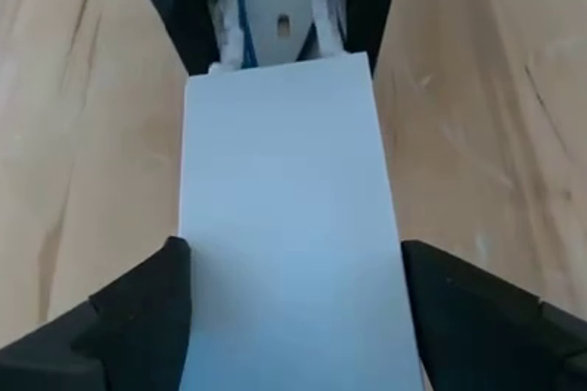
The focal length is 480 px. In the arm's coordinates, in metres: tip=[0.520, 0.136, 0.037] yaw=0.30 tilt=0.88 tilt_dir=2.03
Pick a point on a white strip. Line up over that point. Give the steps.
White strip: at (300, 382)
Where the gripper would land: (304, 267)
Offset right in the picture ≈ -0.002 m
Offset up in the picture ≈ -0.026 m
Picture right, in the arm's axes = (cos(yaw), sin(yaw)) = (cos(0.30), sin(0.30)) = (0.955, 0.296)
Picture up, in the arm's axes = (-sin(yaw), cos(yaw)) = (-0.296, 0.955)
Move = offset right × picture right + offset up × picture up = -0.002 × (0.955, 0.296) + (-0.026) × (-0.296, 0.955) = (0.006, -0.025) m
Target = tip + move = (0.520, 0.136) + (0.006, -0.025) = (0.526, 0.111) m
Distance to move = √(0.006² + (-0.025)²) = 0.026 m
Lined up before moving (within 0.02 m)? 0.026 ≥ 0.02, so no
